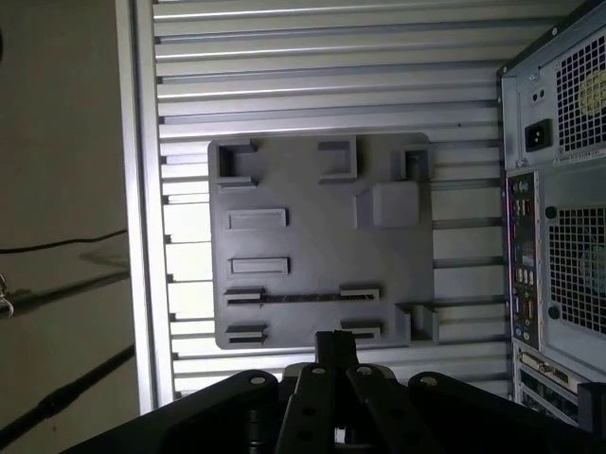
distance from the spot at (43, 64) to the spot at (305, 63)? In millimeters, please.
Approximately 1176 mm.

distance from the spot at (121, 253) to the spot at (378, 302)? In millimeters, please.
Approximately 1017 mm.

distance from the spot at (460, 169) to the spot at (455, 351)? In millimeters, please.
Approximately 183 mm.

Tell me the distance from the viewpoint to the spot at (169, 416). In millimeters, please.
Approximately 87 mm.

